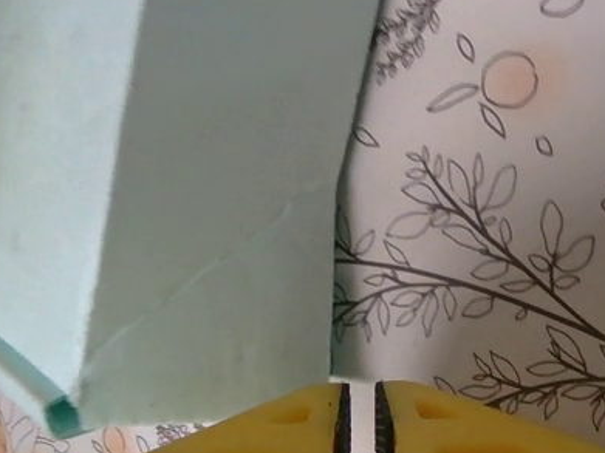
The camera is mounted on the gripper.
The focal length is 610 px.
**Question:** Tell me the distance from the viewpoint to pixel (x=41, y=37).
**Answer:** 9.6 centimetres

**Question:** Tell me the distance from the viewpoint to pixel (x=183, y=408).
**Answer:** 9.8 centimetres

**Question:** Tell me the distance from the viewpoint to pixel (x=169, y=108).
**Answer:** 8.6 centimetres

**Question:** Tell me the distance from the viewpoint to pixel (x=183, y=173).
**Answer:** 9.0 centimetres

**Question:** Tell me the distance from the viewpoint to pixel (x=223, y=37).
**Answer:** 8.7 centimetres

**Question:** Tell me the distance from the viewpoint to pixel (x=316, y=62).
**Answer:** 9.7 centimetres

